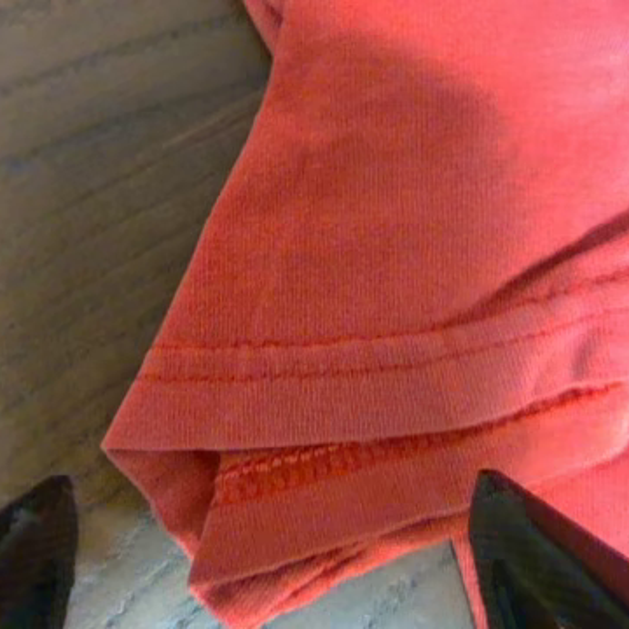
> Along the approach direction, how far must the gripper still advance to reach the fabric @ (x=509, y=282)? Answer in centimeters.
2.6 centimeters or so.
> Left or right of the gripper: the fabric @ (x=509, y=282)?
Right, I think.
